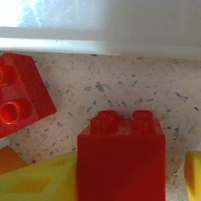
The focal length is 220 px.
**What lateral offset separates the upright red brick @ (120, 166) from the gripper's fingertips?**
Left by 0.005 m

